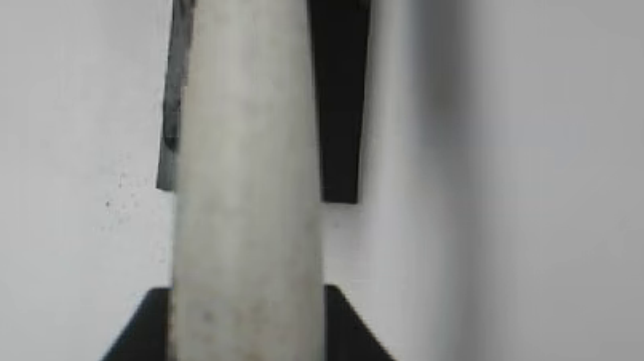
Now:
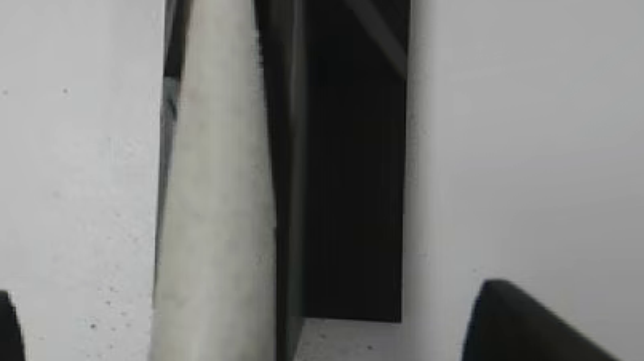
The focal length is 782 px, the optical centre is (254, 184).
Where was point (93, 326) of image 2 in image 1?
[107, 204]
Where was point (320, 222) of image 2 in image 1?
hidden
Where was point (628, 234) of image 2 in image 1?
[543, 138]
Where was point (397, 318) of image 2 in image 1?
[353, 201]
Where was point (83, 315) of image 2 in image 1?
[100, 195]
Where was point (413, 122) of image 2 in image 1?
[373, 45]
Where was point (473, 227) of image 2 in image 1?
[418, 131]
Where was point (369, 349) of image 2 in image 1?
[331, 227]
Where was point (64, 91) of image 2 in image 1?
[93, 16]
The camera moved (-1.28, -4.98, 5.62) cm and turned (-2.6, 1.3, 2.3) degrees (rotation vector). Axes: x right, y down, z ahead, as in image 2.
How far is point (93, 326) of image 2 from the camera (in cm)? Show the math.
In image 1: (107, 204)
Lens distortion: small
Without the rotation = (107, 204) rotated by (2.6, -1.3, -2.3) degrees = (89, 175)
Parallax in y = 175 - 326 = -151 px
Pixels from centre = 175 - 184 = -9 px
Depth = (focal length × move down - pixels from centre × move ahead) / parallax = (782 × (-4.98) - (-9) × 5.62) / (-151) = (-3894.36 - (-50.58)) / (-151) = -3843.78 / (-151) = 25.5 cm
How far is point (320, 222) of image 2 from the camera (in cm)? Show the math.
In image 1: hidden, so can't triangulate
Estimated depth ≈ 24.2 cm
